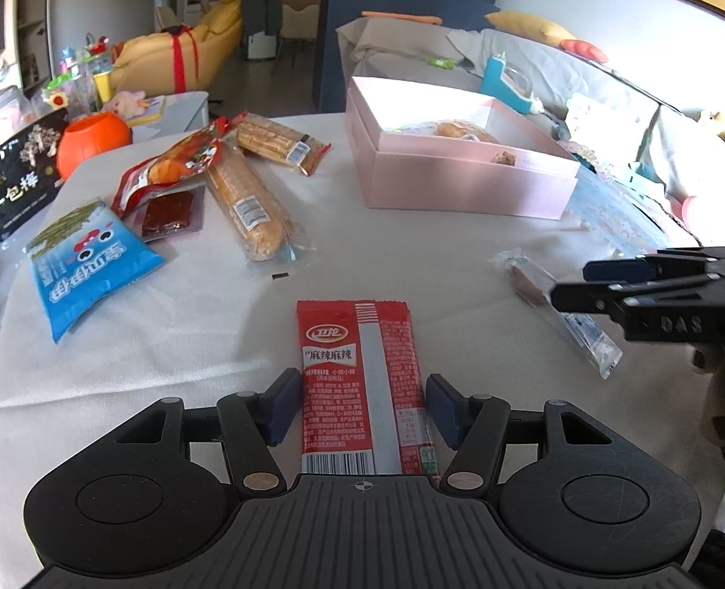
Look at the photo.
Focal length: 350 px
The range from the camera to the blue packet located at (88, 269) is 0.18 meters.
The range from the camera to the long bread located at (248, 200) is 0.22 meters.
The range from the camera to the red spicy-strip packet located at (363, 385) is 0.16 meters.
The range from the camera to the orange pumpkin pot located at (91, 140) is 0.40 meters.
